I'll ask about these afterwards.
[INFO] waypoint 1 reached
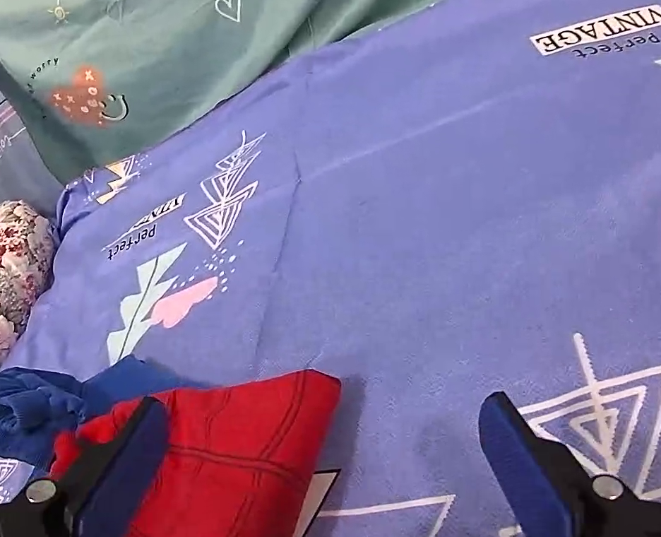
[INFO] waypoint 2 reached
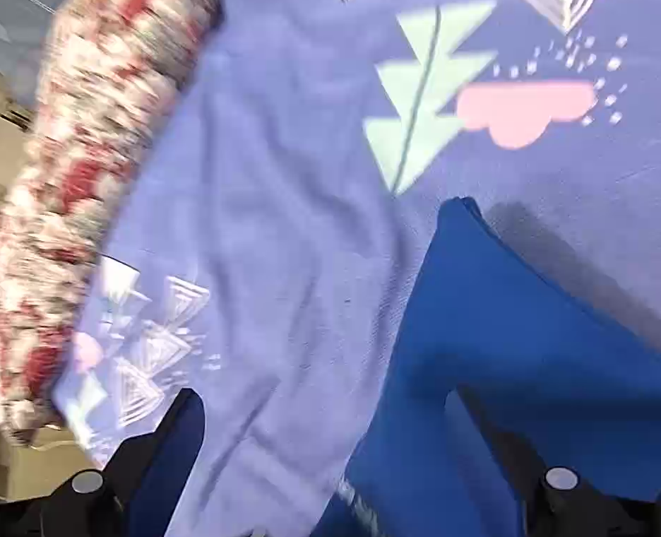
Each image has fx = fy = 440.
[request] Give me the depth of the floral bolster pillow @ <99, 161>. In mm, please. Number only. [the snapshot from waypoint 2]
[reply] 504
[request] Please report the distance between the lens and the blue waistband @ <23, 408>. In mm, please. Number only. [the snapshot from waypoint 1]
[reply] 238
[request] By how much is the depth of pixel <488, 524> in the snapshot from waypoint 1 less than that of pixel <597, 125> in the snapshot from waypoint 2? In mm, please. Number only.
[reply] 63
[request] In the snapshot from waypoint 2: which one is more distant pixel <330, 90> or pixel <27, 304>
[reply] pixel <27, 304>
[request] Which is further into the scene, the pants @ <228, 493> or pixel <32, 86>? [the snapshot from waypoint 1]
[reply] pixel <32, 86>
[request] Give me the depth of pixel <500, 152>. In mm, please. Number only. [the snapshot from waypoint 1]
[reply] 297
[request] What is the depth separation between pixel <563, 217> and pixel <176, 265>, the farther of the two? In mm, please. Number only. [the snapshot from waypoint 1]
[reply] 226
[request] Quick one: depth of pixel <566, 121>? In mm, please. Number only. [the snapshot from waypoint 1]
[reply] 283
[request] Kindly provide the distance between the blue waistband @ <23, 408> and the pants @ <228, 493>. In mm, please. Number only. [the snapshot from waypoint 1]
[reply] 183
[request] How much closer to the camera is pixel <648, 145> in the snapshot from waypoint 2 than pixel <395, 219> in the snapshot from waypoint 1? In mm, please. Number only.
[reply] 130
